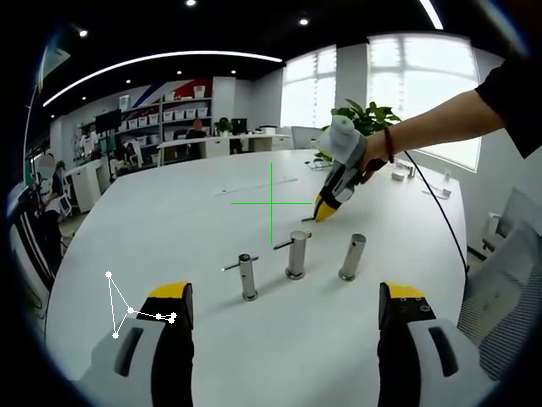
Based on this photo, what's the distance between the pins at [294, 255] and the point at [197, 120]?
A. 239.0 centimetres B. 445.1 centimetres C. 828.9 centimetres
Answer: B.
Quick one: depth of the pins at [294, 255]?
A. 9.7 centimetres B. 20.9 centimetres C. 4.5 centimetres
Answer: B.
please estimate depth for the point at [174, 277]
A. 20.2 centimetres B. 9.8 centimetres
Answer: A.
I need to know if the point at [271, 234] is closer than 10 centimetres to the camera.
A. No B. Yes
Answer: A.
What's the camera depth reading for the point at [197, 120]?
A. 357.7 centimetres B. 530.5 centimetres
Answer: A.
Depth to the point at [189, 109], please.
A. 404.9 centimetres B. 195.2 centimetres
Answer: A.
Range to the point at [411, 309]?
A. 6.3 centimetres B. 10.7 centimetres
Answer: A.
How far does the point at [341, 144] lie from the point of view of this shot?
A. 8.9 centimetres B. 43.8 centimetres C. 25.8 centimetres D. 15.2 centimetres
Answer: C.
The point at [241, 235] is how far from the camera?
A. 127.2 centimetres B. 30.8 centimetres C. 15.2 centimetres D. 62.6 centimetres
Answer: B.
